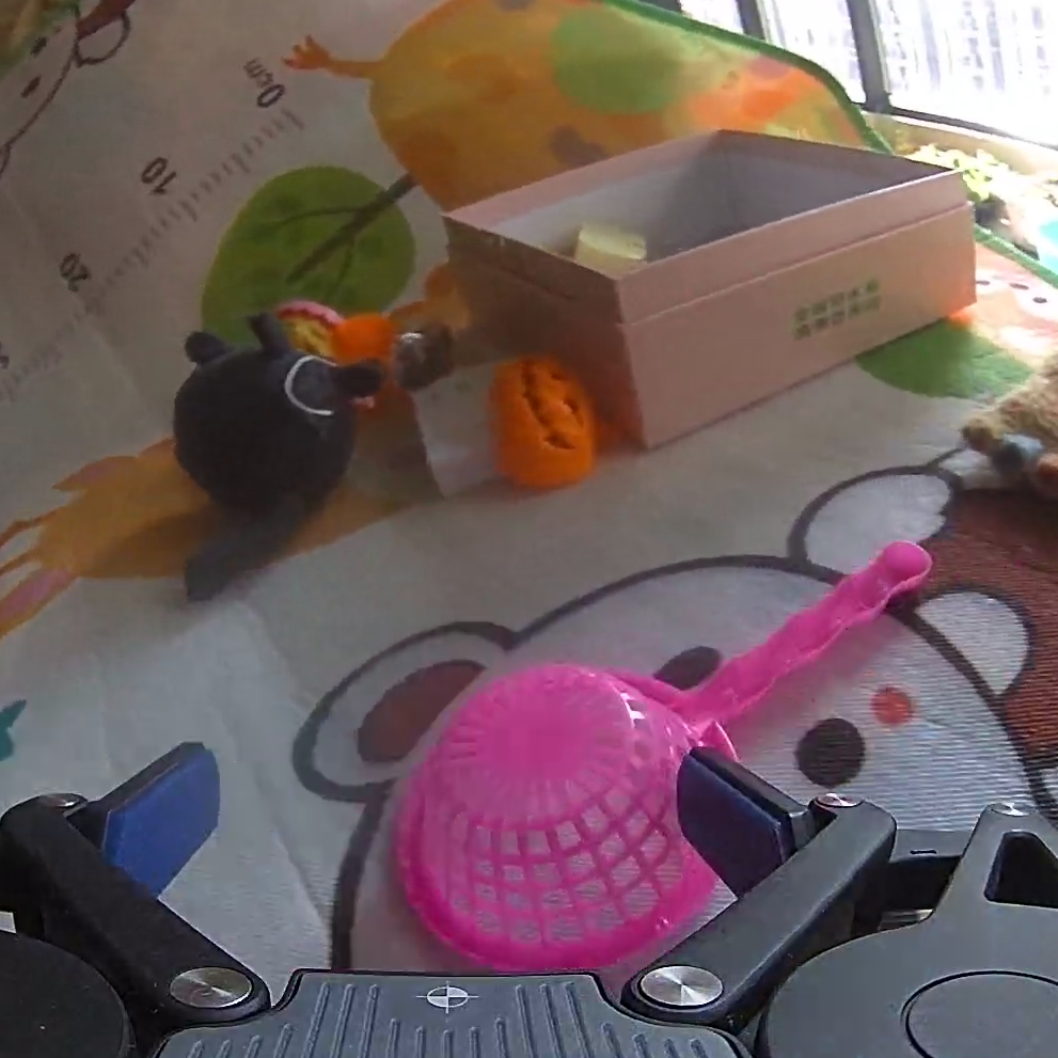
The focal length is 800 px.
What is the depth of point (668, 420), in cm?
28.6
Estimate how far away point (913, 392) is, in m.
0.27
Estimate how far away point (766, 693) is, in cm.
19.1
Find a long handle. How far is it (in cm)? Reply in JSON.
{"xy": [901, 567], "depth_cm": 19.5}
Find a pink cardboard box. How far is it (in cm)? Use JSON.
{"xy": [789, 254], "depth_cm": 26.6}
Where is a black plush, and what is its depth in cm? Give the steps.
Pixel: (261, 417)
Endpoints: (189, 597), (290, 344)
Apparent size = √((290 − 189)² + (597 − 344)²) = 272 px
Actual size ≈ 10.7 cm
Depth = focal length × actual size / apparent size = 800 × 10.7 / 272 = 31.5 cm
